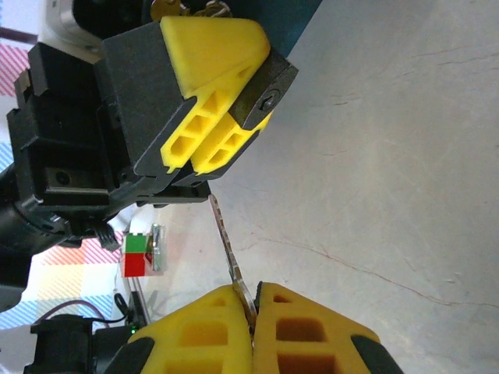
Q: The padlock is how far from the camera?
A: roughly 118 mm
